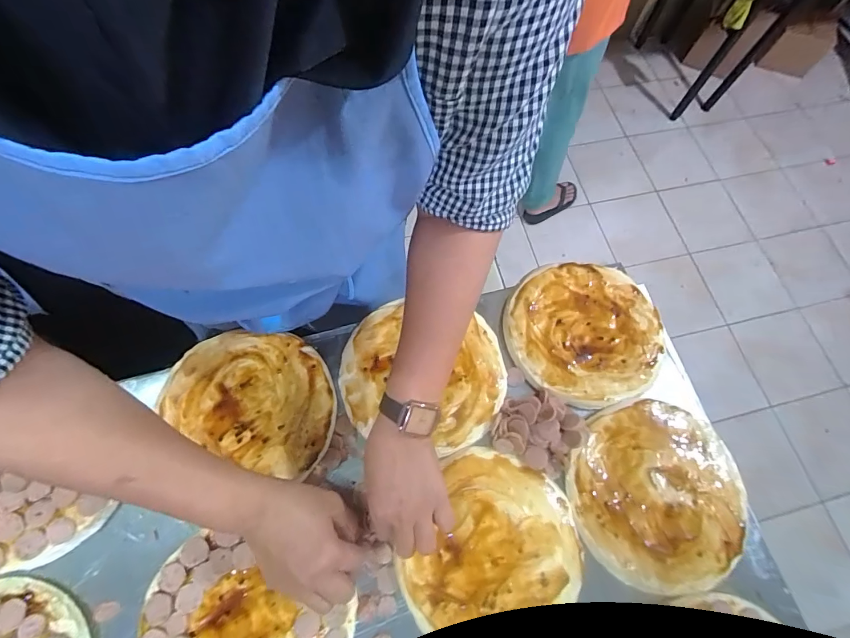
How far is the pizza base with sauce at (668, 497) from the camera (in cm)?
44.0
